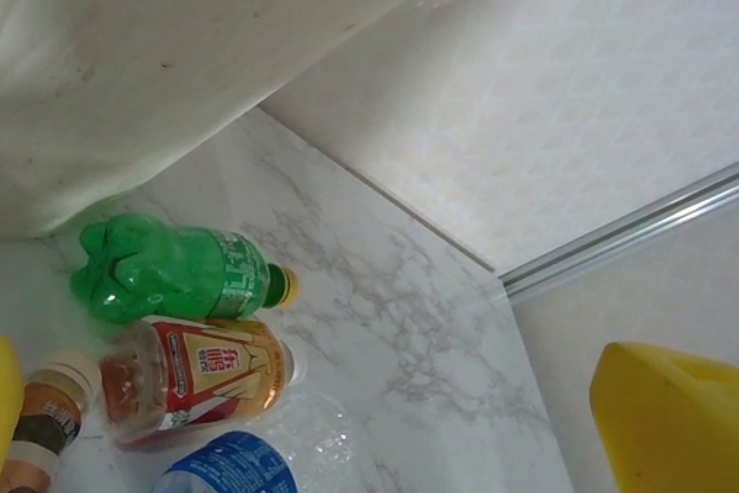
Input: If the red-labelled bottle at (193,377) were shoved straight toward the brown bottle at (32,458), which way would it slide in the camera's view, left or right?
Output: left
Input: Would a hand coming straight in from the left edge of the frame pass the brown bottle at (32,458)'s horizontal position before reaching the yellow-capped green bottle at (172,270)'s?
Output: yes
Input: Which way should the gripper drift, left or right, to bump into the red-labelled bottle at (193,377)?
Output: left
Input: If someone blew on the yellow-capped green bottle at (172,270) from the side facing away from the middle of the photo, which way would it drift in the image, left or right?
Output: right
